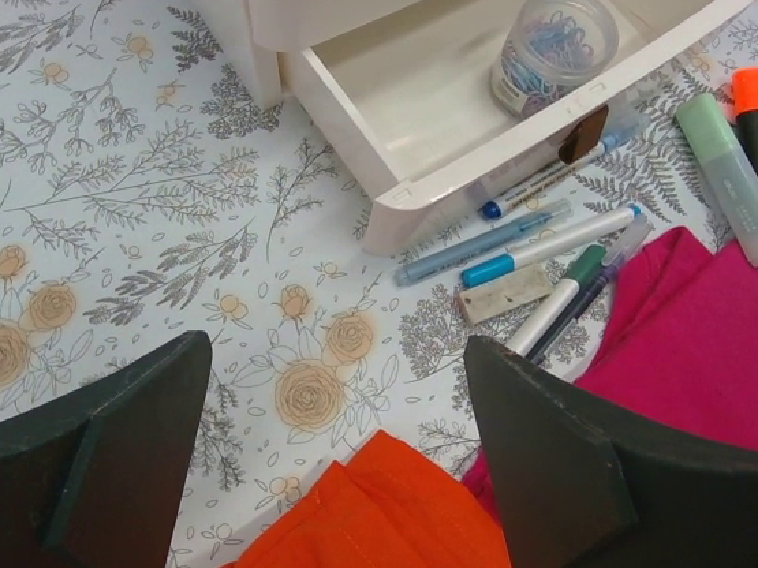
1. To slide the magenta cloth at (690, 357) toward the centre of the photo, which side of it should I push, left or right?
right
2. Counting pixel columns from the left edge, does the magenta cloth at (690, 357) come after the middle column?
yes
